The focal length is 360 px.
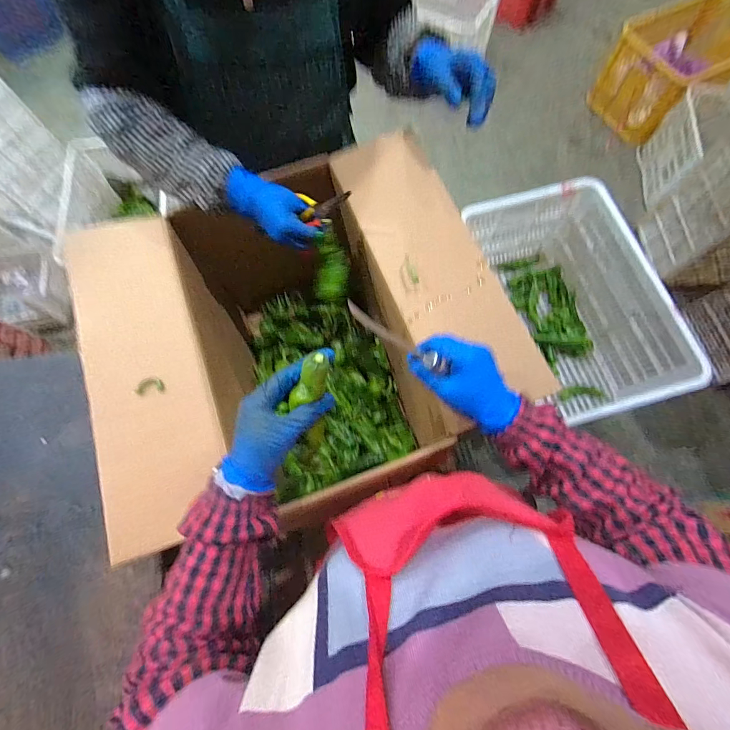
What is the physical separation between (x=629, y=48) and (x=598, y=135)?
0.322 m

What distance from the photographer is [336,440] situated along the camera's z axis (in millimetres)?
760

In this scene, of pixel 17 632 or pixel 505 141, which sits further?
pixel 505 141

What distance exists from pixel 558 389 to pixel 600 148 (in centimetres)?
138.4

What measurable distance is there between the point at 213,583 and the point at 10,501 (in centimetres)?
46.8

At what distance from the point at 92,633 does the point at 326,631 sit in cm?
49.2

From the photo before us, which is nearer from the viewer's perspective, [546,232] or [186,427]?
[186,427]

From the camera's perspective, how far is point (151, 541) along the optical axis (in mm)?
430

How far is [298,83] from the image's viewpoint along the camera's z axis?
53.1 cm

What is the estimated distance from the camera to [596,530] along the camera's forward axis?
1.196 ft

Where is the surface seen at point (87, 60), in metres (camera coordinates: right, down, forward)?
(-0.354, -0.388, 0.458)

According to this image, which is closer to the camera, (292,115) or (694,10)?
(292,115)

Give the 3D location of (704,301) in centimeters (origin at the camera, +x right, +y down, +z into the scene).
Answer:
(125.9, -23.7, 133.6)

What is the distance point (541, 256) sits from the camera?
1232 mm

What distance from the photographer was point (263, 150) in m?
0.567

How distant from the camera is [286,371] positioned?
0.371 meters

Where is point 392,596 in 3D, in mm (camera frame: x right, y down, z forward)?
(19, 166, 258)

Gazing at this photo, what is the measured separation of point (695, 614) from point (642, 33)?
2169 mm

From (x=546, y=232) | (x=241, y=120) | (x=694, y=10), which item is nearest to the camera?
(x=241, y=120)

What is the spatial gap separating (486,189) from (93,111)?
5.464 ft

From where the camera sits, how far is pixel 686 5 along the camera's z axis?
1.402 meters

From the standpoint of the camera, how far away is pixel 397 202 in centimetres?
55.8

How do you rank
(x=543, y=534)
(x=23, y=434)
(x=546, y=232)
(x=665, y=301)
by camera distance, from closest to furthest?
(x=543, y=534)
(x=23, y=434)
(x=665, y=301)
(x=546, y=232)
